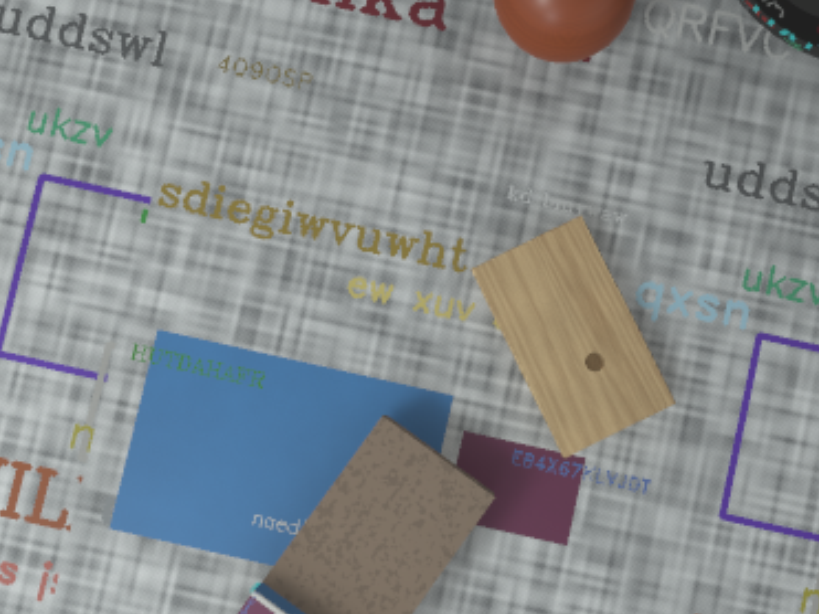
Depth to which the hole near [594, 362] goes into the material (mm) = 5
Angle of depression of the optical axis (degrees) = 83
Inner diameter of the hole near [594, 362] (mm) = 8
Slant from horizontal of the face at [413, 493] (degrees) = 0
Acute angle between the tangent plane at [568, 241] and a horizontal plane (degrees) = 0
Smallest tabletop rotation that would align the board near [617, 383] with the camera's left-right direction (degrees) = 64
